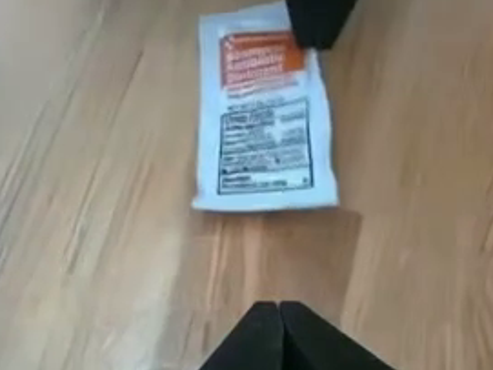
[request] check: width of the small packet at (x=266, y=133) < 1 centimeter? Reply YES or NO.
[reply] NO
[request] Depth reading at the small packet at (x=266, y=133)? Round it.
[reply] ~14 centimeters
